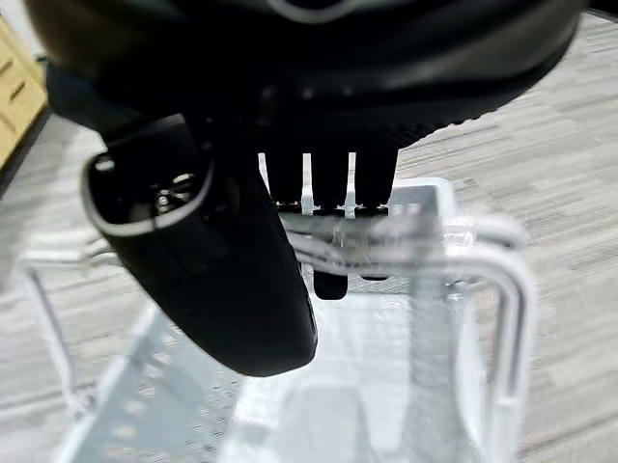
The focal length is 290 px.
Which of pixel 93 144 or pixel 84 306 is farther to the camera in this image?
pixel 93 144

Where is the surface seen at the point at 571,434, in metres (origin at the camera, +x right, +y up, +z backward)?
(0.452, -0.333, -0.494)

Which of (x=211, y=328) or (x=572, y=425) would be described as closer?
(x=211, y=328)

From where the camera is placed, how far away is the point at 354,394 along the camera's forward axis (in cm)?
36.3

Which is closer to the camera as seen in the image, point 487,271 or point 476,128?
point 487,271

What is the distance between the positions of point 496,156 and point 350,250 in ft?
3.809

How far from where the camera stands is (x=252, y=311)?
69 millimetres

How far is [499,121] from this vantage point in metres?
1.161

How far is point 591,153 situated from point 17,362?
1798 millimetres

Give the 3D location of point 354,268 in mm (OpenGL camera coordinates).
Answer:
(15, -9, -96)

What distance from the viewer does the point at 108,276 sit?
0.891 metres

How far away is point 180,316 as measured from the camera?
66 millimetres

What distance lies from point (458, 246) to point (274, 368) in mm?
71

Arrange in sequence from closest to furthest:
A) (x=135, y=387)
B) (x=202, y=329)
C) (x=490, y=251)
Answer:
(x=202, y=329)
(x=490, y=251)
(x=135, y=387)

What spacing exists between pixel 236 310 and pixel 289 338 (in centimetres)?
1.9

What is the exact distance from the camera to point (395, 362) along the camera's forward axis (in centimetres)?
38.1

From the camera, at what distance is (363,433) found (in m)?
0.333

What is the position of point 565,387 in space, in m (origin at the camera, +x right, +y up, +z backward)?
(0.478, -0.273, -0.540)

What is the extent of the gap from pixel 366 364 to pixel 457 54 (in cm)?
39.5

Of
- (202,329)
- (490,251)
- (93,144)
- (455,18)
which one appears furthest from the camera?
(93,144)

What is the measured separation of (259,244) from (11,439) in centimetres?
95.0

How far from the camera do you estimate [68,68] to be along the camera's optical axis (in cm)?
4.7

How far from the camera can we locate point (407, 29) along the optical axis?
42mm
